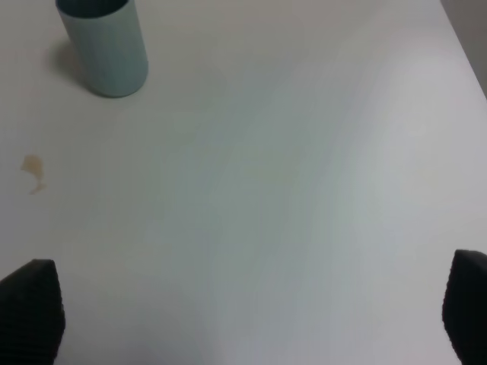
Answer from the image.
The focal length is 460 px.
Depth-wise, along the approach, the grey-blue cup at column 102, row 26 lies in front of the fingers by 34cm.
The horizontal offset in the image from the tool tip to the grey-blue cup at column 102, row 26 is 12cm left.
